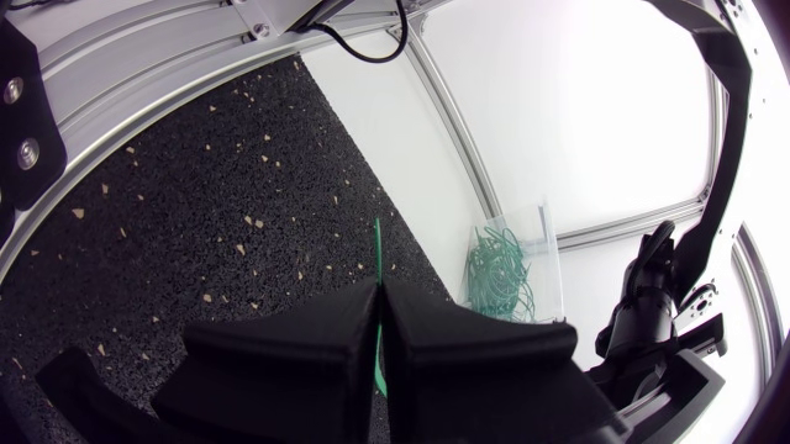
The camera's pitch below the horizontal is 32 deg.
